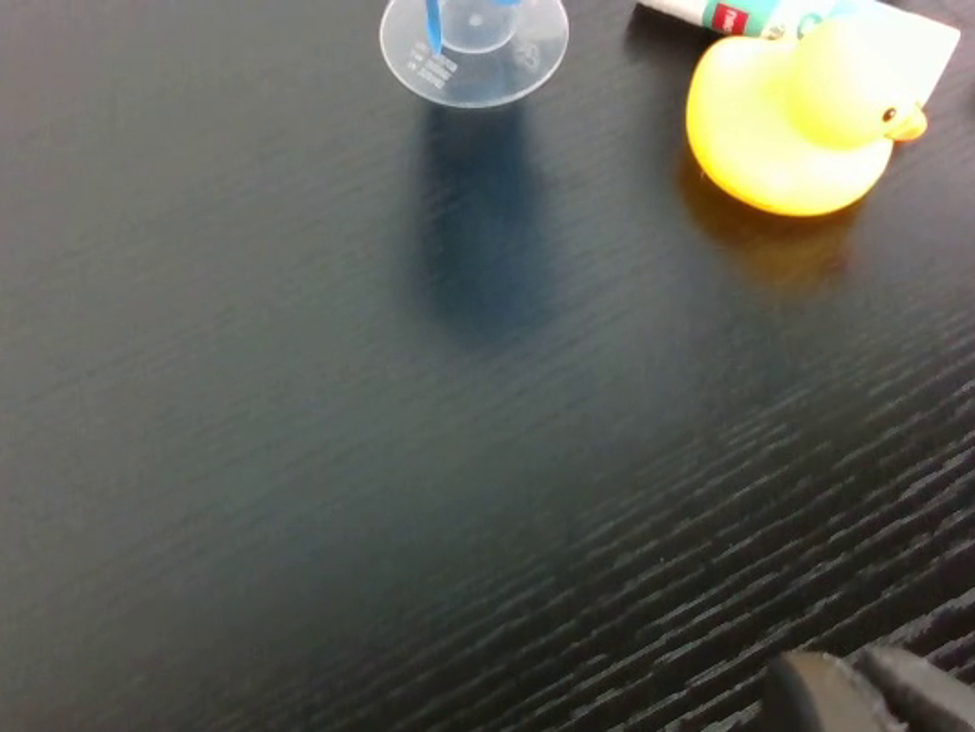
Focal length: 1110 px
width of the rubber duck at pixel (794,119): 5.1 centimetres.
